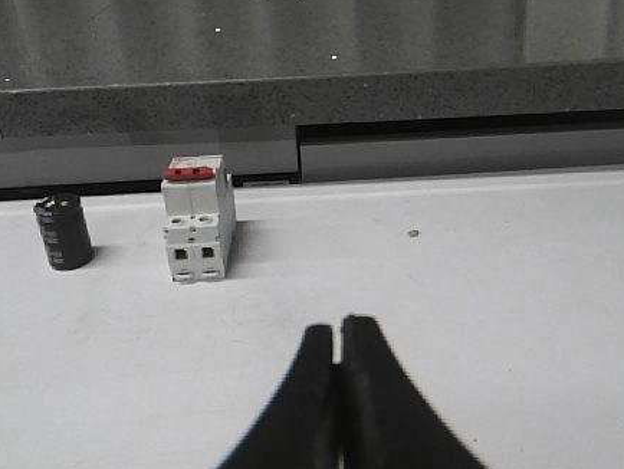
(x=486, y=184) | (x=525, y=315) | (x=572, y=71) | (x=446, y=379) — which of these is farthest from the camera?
(x=486, y=184)

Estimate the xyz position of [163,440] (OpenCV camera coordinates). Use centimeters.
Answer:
(-7.3, 10.1, 36.2)

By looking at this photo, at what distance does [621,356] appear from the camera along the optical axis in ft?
1.270

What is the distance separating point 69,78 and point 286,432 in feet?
1.777

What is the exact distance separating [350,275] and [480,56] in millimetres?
216

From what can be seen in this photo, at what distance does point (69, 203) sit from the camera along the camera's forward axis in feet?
1.604

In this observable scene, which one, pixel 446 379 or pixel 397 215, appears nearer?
pixel 446 379

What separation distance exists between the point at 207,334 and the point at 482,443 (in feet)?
0.566

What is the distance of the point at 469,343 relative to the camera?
40.7 cm

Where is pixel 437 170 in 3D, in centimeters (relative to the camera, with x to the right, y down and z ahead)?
(10.7, -5.4, 59.4)

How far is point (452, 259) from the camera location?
0.481m

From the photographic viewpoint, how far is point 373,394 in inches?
3.53

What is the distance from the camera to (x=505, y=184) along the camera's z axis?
569 millimetres

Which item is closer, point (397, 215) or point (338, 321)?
point (338, 321)

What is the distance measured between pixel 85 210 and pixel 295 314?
0.757ft

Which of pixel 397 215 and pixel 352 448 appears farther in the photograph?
pixel 397 215

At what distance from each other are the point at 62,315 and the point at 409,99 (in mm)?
292

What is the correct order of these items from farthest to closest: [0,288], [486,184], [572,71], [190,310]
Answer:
1. [486,184]
2. [572,71]
3. [0,288]
4. [190,310]

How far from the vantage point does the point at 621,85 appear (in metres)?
0.533

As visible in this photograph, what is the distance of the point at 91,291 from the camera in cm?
48.0

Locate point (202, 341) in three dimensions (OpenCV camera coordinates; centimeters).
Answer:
(-6.4, 6.2, 42.5)

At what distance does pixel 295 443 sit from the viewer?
0.080m
